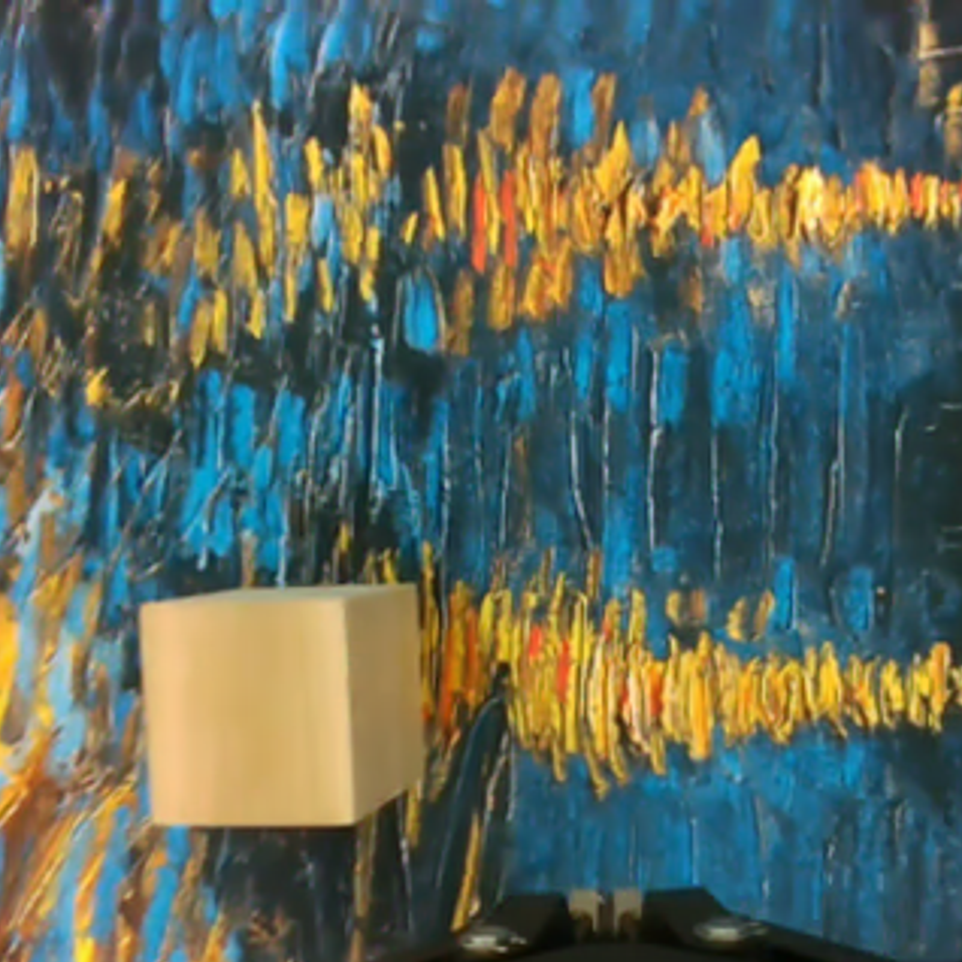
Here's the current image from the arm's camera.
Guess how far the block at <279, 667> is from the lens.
0.366 meters
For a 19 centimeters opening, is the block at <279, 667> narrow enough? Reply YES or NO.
YES
